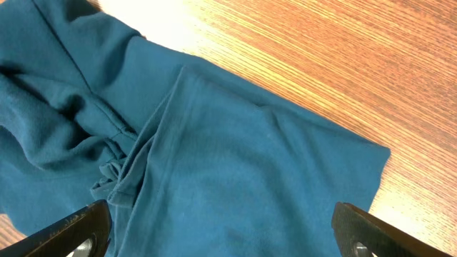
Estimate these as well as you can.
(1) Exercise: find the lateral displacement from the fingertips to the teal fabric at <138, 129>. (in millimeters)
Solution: Left: 86 mm.
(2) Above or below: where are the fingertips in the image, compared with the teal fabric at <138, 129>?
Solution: Below.
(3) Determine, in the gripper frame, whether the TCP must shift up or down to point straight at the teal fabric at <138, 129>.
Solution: Down.
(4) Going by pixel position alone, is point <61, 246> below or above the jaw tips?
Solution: Below.
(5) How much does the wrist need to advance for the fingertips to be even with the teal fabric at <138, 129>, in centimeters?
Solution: 13.3 cm.
